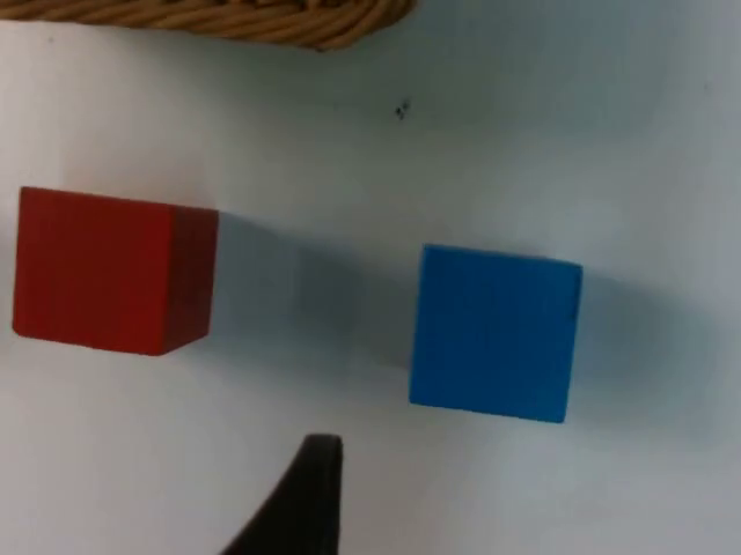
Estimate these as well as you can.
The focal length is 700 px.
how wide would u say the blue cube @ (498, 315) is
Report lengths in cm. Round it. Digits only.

5

